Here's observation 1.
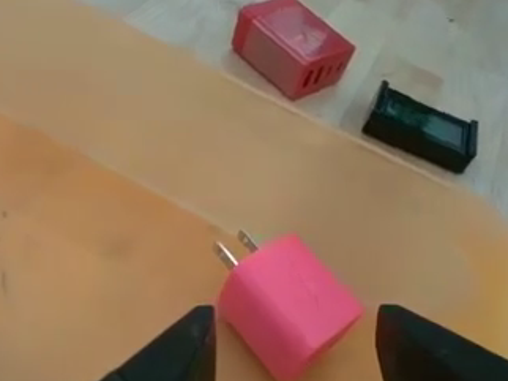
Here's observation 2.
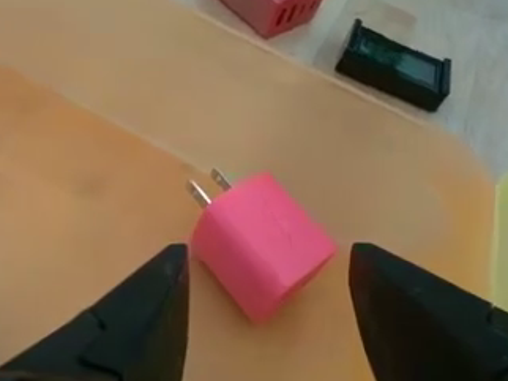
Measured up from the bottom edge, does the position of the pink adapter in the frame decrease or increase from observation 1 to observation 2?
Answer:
Increase.
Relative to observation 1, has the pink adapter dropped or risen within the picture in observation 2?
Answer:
Risen.
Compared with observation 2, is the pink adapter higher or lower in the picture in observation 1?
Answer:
Lower.
